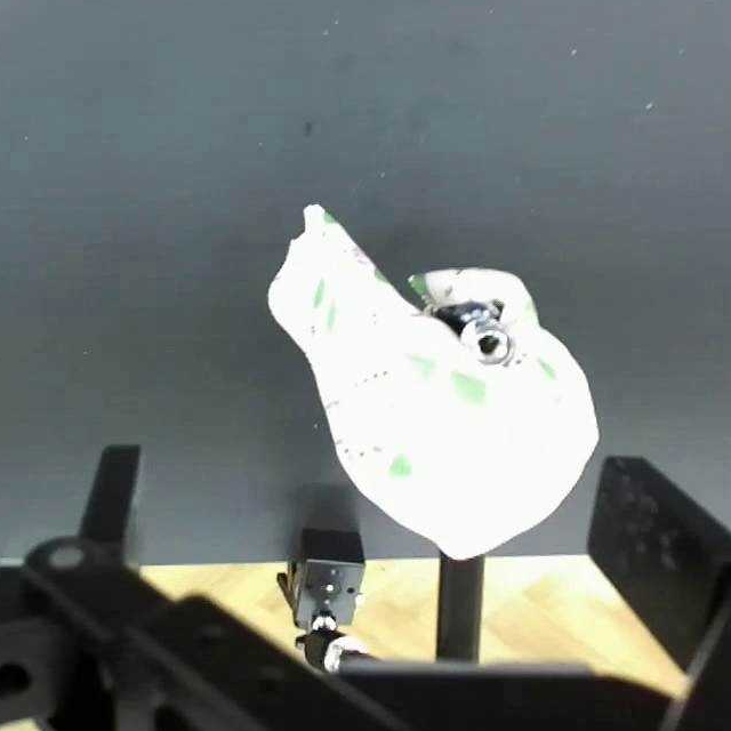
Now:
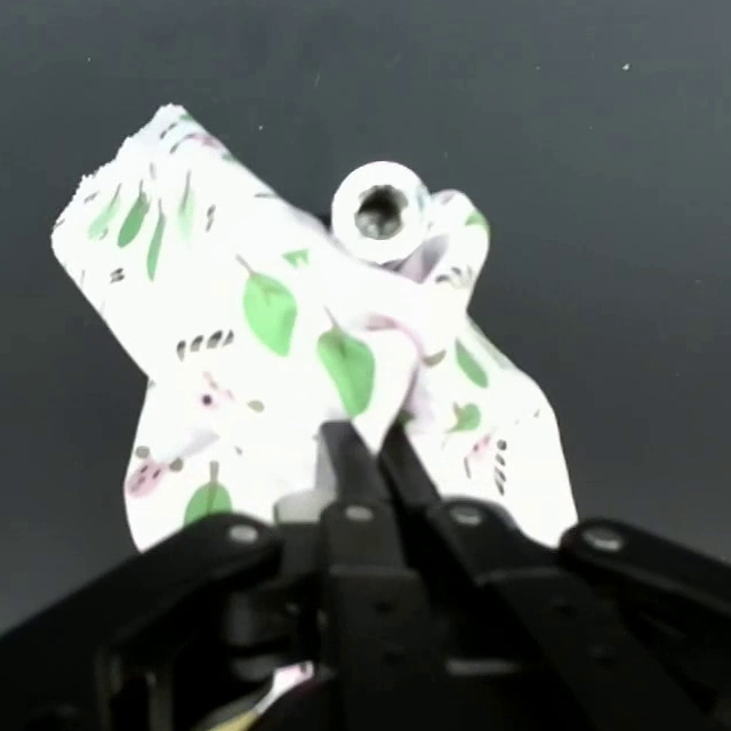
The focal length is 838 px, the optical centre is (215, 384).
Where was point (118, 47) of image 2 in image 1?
[281, 132]
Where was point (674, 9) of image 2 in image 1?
[685, 61]
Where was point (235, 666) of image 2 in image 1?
on the gripper
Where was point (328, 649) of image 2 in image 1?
on the gripper
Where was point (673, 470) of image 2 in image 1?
[700, 379]
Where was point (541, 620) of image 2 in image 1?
on the gripper
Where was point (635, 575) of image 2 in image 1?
on the gripper
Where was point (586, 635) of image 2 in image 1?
on the gripper
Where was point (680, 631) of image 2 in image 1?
on the gripper
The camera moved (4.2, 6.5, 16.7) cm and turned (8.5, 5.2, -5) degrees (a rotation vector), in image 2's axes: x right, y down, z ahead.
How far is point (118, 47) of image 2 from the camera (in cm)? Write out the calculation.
In image 1: (281, 132)
Lens distortion: small
Without the rotation = (281, 132) rotated by (-8.5, -5.2, 5) degrees = (219, 266)
Parallax in y = 266 - 47 = 219 px
Pixels from centre = 266 - 384 = -118 px
Depth = (focal length × move down - pixels from centre × move ahead) / parallax = (838 × 6.5 - (-118) × 16.7) / 219 = (5447 - (-1970.6)) / 219 = 7417.6 / 219 = 33.9 cm
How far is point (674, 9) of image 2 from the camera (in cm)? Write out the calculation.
In image 1: (685, 61)
Lens distortion: small
Without the rotation = (685, 61) rotated by (-8.5, -5.2, 5) degrees = (592, 243)
Parallax in y = 243 - 9 = 234 px
Pixels from centre = 243 - 384 = -141 px
Depth = (focal length × move down - pixels from centre × move ahead) / parallax = (838 × 6.5 - (-141) × 16.7) / 234 = (5447 - (-2354.7)) / 234 = 7801.7 / 234 = 33.3 cm
